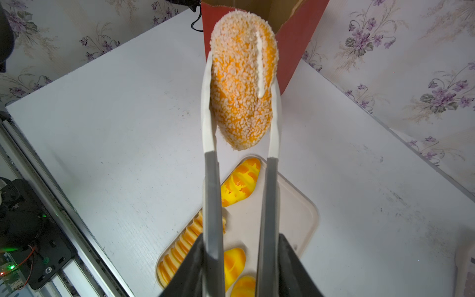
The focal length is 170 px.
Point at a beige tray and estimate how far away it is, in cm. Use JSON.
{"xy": [299, 213], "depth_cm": 38.9}
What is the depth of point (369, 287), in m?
0.36
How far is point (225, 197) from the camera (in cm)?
35.2
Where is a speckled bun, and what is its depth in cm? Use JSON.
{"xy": [243, 111], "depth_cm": 12.1}
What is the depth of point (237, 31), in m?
0.11
